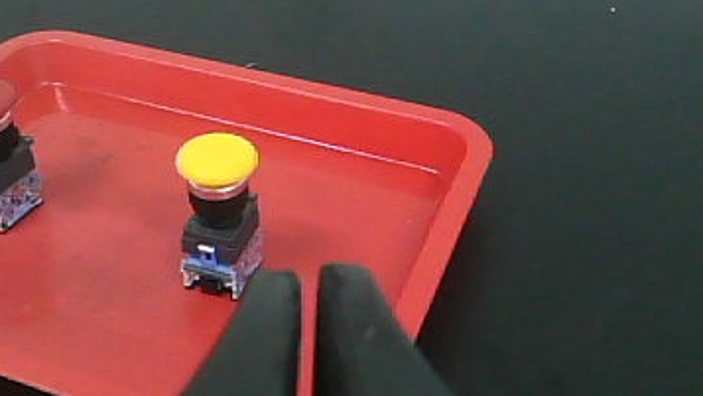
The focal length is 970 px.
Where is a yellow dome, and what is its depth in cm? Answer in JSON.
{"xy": [217, 158], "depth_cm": 45.6}
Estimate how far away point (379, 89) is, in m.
0.654
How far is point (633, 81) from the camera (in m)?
0.659
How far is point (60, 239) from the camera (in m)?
0.522
